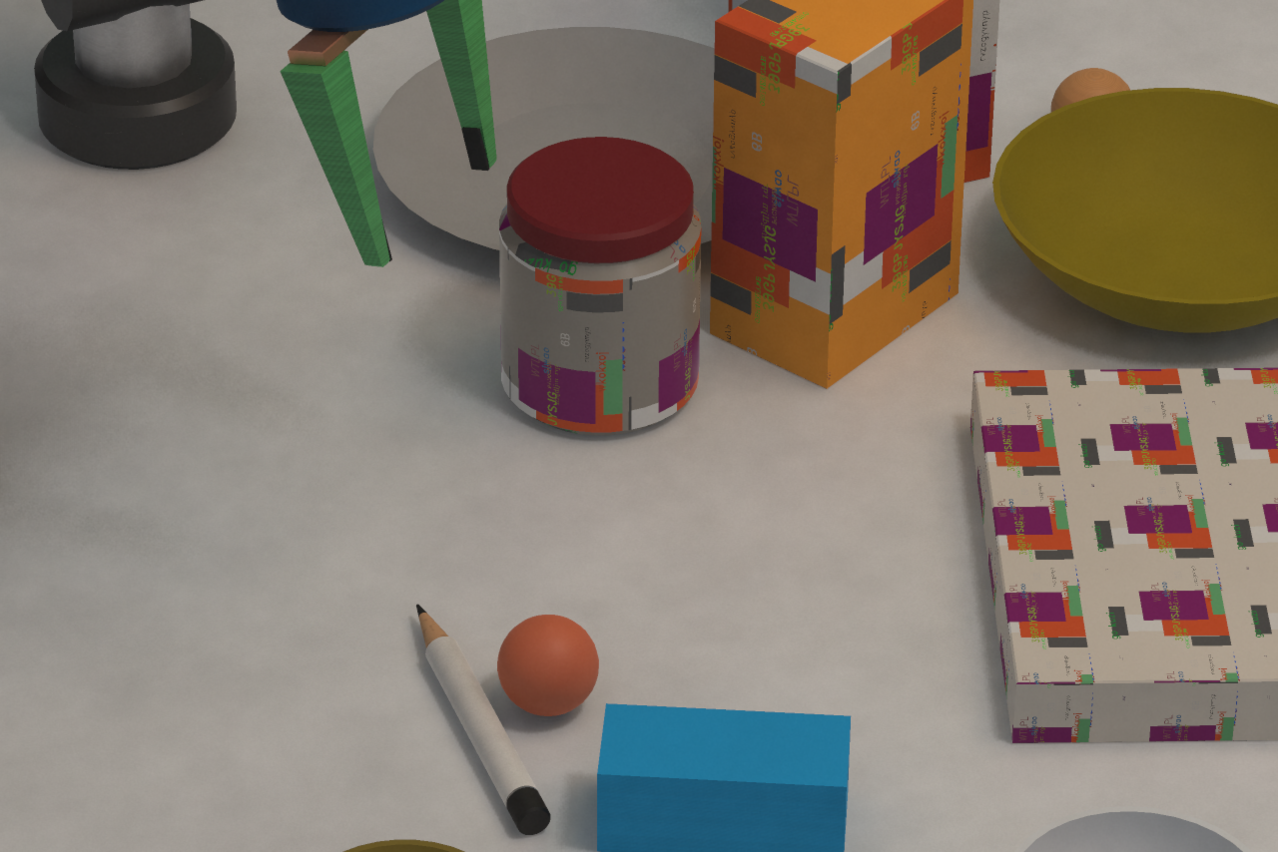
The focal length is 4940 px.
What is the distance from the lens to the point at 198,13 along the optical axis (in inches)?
94.99

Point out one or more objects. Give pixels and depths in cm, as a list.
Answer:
- jar (600, 285): 207.8 cm
- bowl (1151, 206): 226.8 cm

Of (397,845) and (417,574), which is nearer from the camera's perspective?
(397,845)

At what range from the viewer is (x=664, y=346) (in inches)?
83.04

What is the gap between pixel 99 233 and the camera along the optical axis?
2.26 metres

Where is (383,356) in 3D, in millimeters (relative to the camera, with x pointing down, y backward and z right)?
(-31, -2179, -113)

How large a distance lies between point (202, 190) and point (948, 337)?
1.178ft

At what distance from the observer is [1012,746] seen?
1.96 m

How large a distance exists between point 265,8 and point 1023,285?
428mm

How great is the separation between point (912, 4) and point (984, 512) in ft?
0.72

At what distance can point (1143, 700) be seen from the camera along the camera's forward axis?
6.408ft

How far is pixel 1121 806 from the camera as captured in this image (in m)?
1.87

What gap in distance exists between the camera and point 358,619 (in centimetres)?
202.8

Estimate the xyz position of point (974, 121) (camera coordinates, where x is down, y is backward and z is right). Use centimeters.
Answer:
(-14.1, -227.5, 15.5)

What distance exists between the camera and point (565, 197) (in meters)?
2.09

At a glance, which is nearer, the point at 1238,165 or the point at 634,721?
the point at 634,721

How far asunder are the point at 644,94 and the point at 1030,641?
472mm

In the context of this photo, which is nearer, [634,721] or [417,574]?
[634,721]
